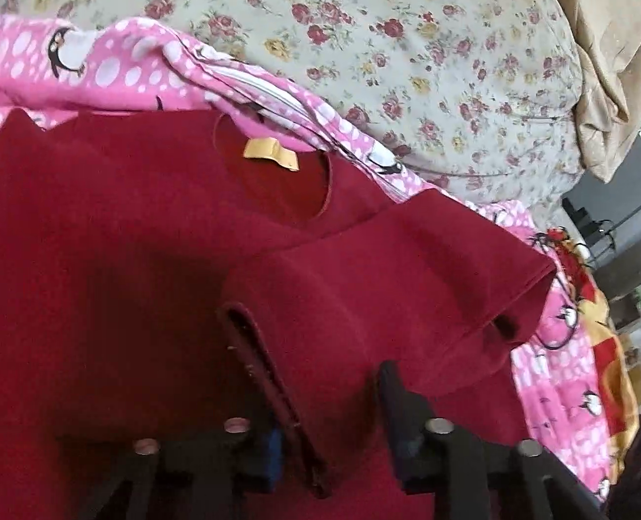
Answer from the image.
I need the depth offset of the spot at pixel [258, 111] relative to the spot at pixel [454, 298], please. Report lengths in millimeters.
Answer: It's 41 mm farther away.
I'd like the distance from the camera to the spot at pixel [524, 380]. Report lengths in millimeters.
Answer: Around 225 mm.
I'd like the distance from the camera to the spot at pixel [595, 374]. Report lengths in millimeters.
Answer: Estimated at 282 mm.
Report the point-to-point distance between the spot at pixel [258, 111] and the spot at pixel [118, 469]. Report lengths in millimeters.
Answer: My estimate is 241 mm.
300 mm — is the spot at pixel [152, 249] closer than that to the camera? True or false?
Answer: true
Can you tell me which is farther away, the spot at pixel [118, 469] or the spot at pixel [106, 279]?
Answer: The spot at pixel [106, 279] is deeper.
The spot at pixel [524, 380] to the spot at pixel [152, 249], how far? Report lengths in millimeters.
Answer: Roughly 313 mm.
